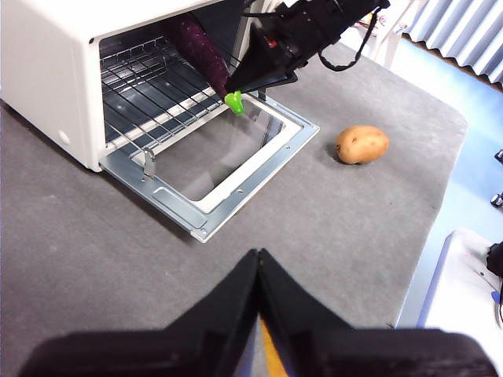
> the move, not forward, that aims the claw at the dark purple eggplant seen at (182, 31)?
Shift it 10.2 centimeters to the left and 10.2 centimeters up.
> In gripper-forward terms, how far away is the dark purple eggplant from the tips?
Around 42.3 centimeters to go.
